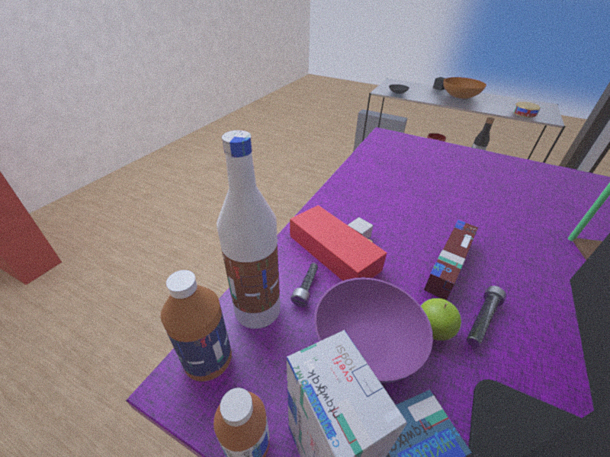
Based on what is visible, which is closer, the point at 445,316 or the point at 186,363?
the point at 186,363

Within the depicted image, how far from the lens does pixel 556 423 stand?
15.44 inches

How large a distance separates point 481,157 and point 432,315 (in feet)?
2.331

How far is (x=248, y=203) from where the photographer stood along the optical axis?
364 mm

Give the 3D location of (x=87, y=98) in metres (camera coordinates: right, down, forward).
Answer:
(-1.515, -0.905, 2.187)

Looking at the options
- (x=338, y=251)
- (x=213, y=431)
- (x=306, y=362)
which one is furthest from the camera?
(x=338, y=251)

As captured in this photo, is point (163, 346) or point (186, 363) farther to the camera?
point (163, 346)

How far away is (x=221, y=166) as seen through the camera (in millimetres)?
2630

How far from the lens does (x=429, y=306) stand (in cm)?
47.2

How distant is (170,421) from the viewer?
0.392 m

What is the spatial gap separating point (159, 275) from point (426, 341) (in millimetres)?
1591

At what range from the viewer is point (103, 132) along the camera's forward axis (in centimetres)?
235.9

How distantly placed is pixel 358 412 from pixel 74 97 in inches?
104.75

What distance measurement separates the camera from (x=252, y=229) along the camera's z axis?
37.4 centimetres

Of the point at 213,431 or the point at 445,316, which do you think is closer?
the point at 213,431

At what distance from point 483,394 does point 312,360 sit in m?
0.291

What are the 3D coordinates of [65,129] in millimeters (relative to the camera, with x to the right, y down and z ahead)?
(-1620, -672, 2123)

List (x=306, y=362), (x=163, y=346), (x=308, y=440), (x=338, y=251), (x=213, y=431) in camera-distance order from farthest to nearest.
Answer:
(x=163, y=346), (x=338, y=251), (x=213, y=431), (x=308, y=440), (x=306, y=362)

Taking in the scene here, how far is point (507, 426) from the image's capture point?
1.272 feet

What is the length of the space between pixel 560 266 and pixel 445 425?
0.443 m

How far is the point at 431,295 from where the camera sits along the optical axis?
0.554m

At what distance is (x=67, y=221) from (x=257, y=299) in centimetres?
216.7

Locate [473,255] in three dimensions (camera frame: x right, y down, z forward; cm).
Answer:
(33.9, 5.5, 63.3)
